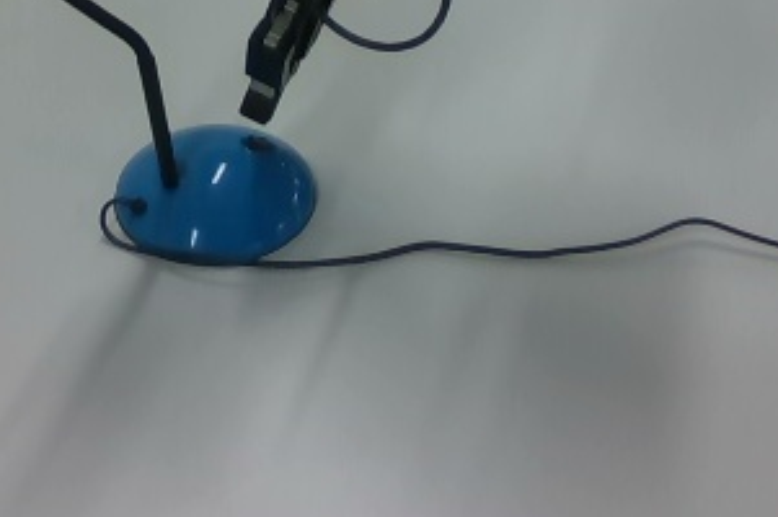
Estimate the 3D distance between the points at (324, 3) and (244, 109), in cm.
9.3
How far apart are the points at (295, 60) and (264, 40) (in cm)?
5.3
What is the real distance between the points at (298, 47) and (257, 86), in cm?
4.6
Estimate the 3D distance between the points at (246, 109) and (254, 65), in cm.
6.1
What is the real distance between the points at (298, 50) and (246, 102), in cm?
5.9
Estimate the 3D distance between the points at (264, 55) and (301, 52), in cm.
4.6
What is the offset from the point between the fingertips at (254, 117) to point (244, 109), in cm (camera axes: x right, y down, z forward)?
-0.8, -0.6, -1.6
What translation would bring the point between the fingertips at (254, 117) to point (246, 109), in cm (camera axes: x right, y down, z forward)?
-0.6, -0.6, -1.6
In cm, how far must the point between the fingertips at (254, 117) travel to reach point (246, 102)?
2.3
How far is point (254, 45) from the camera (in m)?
0.992
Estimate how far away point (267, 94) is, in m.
1.057
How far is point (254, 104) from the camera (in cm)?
106.4
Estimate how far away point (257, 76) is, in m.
1.034
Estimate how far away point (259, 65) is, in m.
1.011
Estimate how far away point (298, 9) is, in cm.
99.2
